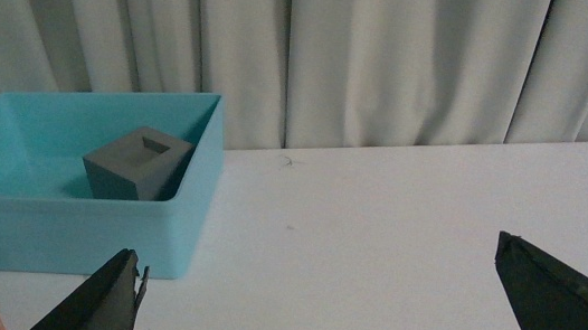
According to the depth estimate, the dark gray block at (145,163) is 479 mm from the camera.
